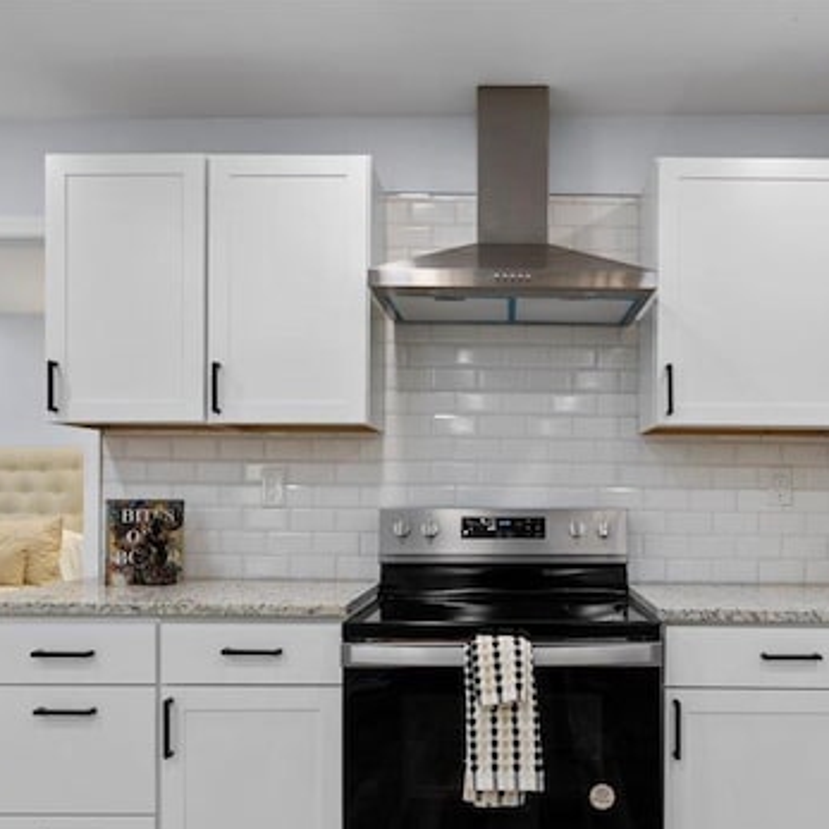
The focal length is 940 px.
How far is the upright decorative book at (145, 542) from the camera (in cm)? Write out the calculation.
Opposite edges: (145, 498), (145, 586)
True span ≈ 25.4 cm
Span in the image = 586 - 498 = 88 px
Distance = focal length × true span / span in the image = 940 × 25.4 / 88 = 271.3 cm
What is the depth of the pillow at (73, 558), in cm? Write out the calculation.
Opposite edges: (72, 530), (70, 581)
True span ≈ 31.3 cm
Span in the image = √((72 - 70)² + (581 - 530)²) = 51 px
Distance = focal length × true span / span in the image = 940 × 31.3 / 51 = 576.9 cm
